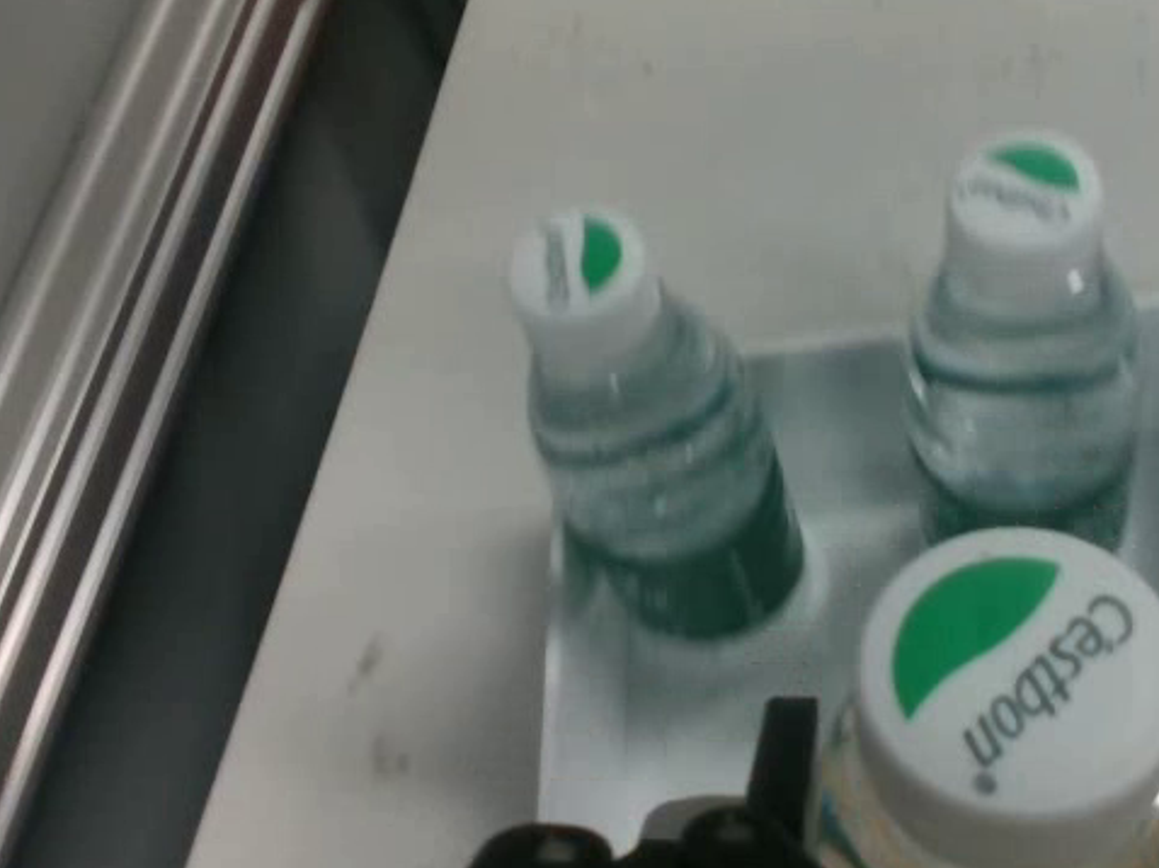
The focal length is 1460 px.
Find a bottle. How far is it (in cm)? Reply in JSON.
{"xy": [655, 447], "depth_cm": 35.4}
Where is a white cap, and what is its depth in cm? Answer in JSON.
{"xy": [1022, 667], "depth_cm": 14.6}
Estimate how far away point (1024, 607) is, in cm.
15.1
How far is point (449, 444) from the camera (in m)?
0.538
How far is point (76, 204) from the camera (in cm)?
65.5
